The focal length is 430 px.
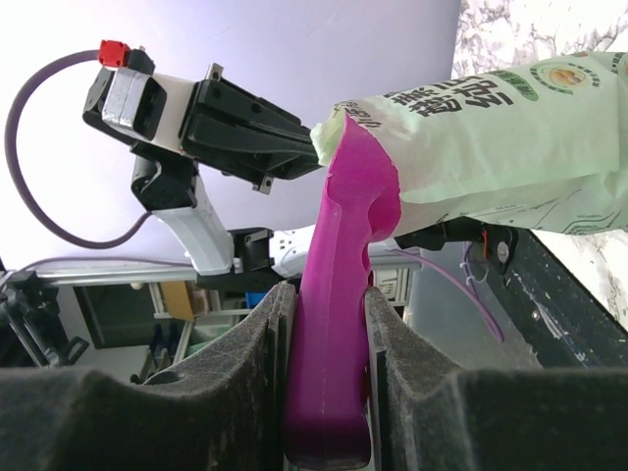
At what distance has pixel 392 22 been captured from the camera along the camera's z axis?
743 mm

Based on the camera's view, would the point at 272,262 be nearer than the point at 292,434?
No

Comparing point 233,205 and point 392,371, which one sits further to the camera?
point 233,205

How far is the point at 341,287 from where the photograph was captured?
13.1 cm

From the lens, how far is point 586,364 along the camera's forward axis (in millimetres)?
407

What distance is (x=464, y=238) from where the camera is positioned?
623 mm

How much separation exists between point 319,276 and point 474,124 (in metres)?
0.148

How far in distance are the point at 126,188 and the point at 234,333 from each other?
34.34 inches

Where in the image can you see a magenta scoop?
(355, 186)

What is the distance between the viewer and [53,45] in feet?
2.470

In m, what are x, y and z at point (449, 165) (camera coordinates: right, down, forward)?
(0.073, -0.038, 0.223)

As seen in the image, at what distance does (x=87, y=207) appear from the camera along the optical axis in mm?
902

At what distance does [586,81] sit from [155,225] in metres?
0.832

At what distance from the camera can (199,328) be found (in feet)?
9.075

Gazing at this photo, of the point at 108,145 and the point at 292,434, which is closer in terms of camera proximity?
the point at 292,434

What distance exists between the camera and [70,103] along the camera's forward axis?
80.0cm

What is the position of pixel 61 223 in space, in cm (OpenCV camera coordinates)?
(-52.1, -2.5, 91.8)

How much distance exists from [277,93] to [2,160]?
21.18 inches
